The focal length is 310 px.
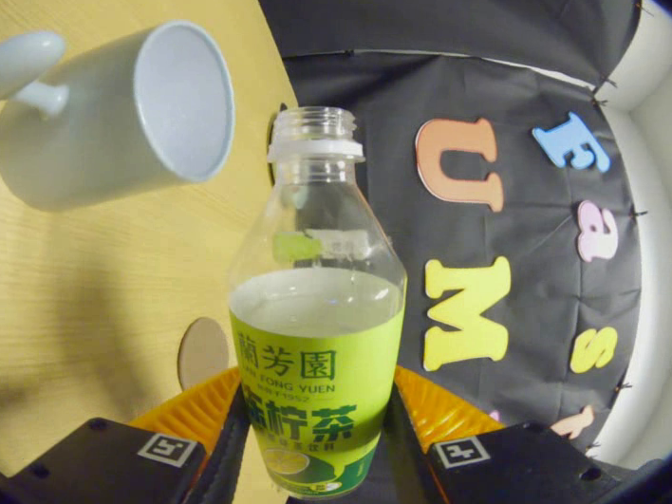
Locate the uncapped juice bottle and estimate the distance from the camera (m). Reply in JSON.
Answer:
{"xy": [316, 315], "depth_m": 0.088}

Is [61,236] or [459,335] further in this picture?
[459,335]

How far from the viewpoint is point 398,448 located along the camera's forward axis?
89 millimetres

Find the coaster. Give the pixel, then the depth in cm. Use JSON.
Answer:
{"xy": [203, 351], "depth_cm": 30.0}

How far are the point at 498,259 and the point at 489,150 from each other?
1.263 feet

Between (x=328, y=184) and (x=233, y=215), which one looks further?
(x=233, y=215)

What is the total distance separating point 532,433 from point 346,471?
87 millimetres

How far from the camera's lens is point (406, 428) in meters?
0.088

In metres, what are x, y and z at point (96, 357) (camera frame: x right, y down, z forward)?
(-0.166, 0.087, 0.151)

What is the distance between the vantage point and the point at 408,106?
80.6 cm

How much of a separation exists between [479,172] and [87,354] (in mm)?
962

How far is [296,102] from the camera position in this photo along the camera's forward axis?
2.631 ft

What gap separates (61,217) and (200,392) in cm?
14.8

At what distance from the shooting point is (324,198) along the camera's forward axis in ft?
0.321

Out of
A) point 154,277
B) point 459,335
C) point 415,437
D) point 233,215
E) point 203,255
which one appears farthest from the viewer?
point 459,335

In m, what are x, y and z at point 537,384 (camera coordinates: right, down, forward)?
(0.688, 0.516, 0.764)

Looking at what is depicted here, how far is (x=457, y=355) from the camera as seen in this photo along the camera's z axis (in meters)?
0.775

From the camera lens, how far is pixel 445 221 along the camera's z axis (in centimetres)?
79.8

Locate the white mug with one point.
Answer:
[113,121]

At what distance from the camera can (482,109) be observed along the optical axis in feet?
2.688
